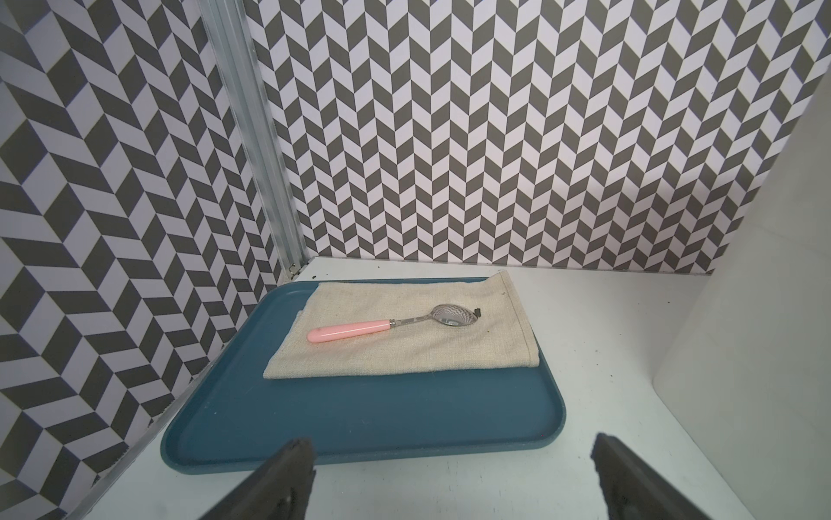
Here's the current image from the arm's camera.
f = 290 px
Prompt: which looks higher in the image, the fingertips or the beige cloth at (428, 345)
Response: the beige cloth at (428, 345)

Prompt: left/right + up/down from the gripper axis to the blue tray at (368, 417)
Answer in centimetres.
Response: left: 5.9 and down: 12.2

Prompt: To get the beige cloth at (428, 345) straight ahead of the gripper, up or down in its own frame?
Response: down

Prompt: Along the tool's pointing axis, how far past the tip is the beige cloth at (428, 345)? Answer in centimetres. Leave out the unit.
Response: 17.1

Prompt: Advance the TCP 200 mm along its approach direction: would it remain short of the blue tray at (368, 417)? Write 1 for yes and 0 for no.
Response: 0

